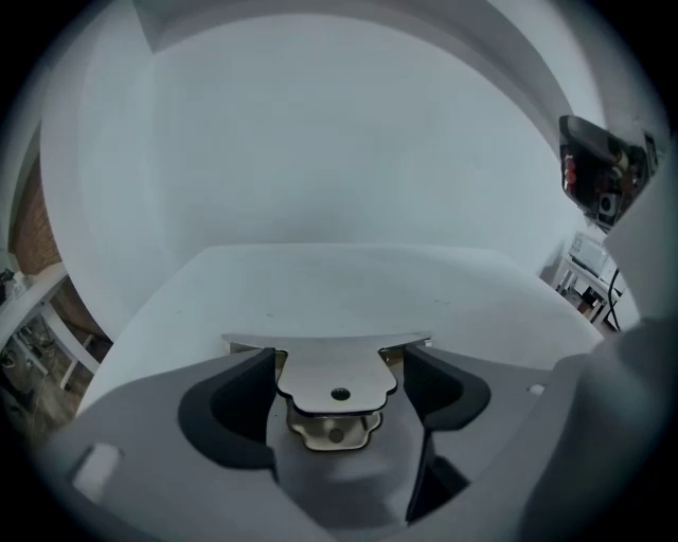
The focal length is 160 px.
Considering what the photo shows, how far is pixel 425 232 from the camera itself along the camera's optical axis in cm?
43.8

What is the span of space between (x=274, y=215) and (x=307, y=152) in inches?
6.33

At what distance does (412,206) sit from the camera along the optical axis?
0.393 m

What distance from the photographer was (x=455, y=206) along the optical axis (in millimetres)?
404

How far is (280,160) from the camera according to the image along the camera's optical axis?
28.9 cm

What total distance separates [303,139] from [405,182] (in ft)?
0.846

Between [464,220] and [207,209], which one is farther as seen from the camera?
[464,220]

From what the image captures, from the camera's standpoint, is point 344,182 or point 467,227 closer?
point 344,182

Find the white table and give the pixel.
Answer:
(349,285)

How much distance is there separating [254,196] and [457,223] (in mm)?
583

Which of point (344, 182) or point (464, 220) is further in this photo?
point (464, 220)

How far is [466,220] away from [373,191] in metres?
0.346

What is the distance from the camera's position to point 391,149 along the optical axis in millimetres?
308

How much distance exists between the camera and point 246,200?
32.5 centimetres

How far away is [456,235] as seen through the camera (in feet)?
1.498

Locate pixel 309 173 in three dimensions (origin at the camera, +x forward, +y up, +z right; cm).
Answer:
(31.4, 21.3, -6.5)

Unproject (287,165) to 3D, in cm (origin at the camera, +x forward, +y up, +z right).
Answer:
(29.8, 22.5, -11.2)

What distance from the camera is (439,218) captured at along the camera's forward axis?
1.378ft
